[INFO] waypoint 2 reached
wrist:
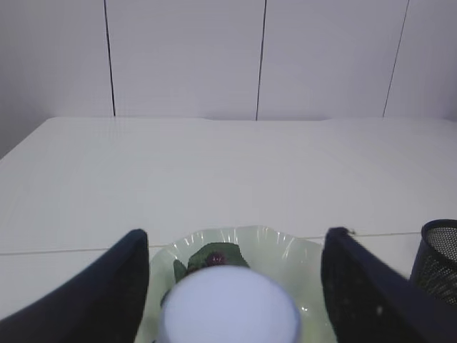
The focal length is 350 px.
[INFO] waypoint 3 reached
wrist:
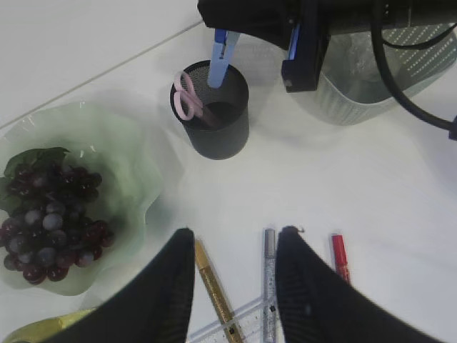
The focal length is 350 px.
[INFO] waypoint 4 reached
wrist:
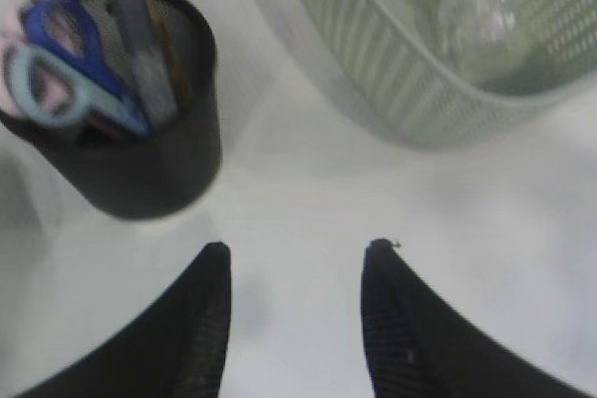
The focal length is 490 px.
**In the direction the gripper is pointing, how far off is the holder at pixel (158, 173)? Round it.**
Roughly 8cm.

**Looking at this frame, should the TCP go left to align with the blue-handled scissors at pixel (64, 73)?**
Yes.

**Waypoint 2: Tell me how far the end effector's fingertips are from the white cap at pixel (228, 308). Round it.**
Close to 3cm.

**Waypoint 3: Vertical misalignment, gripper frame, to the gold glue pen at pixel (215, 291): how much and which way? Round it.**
Just 21cm down.

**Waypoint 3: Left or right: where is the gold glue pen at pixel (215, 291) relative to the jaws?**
My answer: left.

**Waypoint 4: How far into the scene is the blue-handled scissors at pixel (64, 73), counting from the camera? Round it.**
Looks like 18cm.

